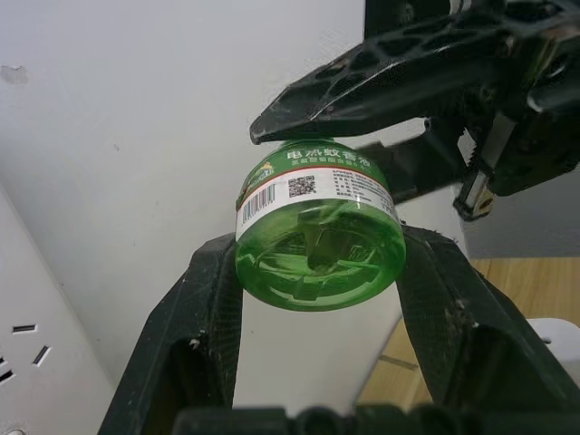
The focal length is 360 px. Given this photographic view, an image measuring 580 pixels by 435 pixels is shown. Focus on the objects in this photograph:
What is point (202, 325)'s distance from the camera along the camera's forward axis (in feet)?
0.20

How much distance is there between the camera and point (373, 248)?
0.08 meters

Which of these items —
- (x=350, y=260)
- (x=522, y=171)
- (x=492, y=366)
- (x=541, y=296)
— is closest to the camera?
(x=492, y=366)

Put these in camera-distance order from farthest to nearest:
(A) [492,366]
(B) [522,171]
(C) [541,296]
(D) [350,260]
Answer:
(C) [541,296]
(B) [522,171]
(D) [350,260]
(A) [492,366]

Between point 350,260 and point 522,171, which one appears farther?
point 522,171

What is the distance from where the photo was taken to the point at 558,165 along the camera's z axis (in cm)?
11.8

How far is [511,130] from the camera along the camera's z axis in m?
0.10

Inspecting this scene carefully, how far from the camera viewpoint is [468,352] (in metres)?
0.06

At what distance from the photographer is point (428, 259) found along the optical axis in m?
0.07

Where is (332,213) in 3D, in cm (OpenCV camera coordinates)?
(0.9, -0.1, 7.5)

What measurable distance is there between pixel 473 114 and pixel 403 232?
4.9cm

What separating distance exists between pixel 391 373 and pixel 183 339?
41.3 cm

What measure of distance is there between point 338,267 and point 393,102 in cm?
4.3

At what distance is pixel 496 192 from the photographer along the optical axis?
0.13m

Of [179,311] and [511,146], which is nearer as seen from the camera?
[179,311]

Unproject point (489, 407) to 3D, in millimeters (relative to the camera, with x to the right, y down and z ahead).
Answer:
(36, 34, 63)

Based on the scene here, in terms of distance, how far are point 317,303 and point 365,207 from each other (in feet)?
0.10

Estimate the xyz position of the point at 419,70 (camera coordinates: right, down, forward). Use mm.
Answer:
(33, -37, 89)

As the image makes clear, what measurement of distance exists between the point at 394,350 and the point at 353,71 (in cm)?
41.8

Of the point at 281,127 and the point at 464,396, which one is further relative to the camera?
the point at 281,127

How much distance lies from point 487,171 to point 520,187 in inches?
0.53

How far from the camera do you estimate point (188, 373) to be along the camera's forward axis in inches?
2.47

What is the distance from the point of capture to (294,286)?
90 millimetres
